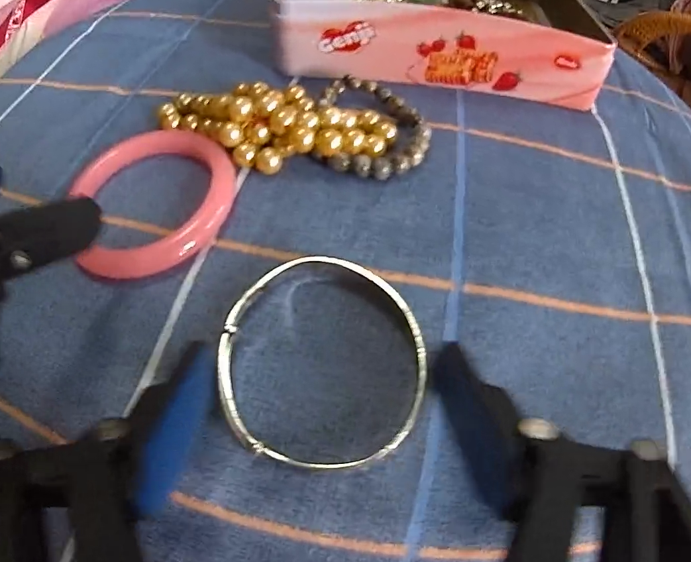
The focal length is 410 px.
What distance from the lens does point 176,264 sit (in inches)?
5.46

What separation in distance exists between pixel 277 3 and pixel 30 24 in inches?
21.95

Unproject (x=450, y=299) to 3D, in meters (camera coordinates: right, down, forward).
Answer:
(0.036, 0.007, 0.138)

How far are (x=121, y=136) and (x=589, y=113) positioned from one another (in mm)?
267

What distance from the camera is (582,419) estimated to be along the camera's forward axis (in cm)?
11.4

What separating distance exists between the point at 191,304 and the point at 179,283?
0.01 meters

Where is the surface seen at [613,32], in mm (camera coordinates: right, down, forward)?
(715, -616, 732)

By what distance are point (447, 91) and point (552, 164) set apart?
70 mm

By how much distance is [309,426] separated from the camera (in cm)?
11.4

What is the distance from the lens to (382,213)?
0.16 m

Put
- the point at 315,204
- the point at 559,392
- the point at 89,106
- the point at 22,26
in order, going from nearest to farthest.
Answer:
the point at 559,392
the point at 315,204
the point at 89,106
the point at 22,26

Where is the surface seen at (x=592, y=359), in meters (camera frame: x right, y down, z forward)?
(0.090, 0.030, 0.126)

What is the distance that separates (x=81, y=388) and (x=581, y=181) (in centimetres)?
22.8

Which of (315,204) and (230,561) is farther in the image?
(315,204)

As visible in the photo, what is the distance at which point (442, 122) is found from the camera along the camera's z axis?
18.6 centimetres

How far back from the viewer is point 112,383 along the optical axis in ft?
0.38

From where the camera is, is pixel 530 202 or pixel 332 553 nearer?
pixel 332 553

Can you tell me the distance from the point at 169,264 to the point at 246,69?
0.14 m

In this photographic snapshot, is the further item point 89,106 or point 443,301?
point 89,106

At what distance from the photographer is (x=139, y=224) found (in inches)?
5.82

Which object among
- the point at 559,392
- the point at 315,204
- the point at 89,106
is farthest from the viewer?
the point at 89,106

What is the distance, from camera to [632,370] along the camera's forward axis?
0.12 metres

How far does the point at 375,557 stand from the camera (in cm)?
9.4
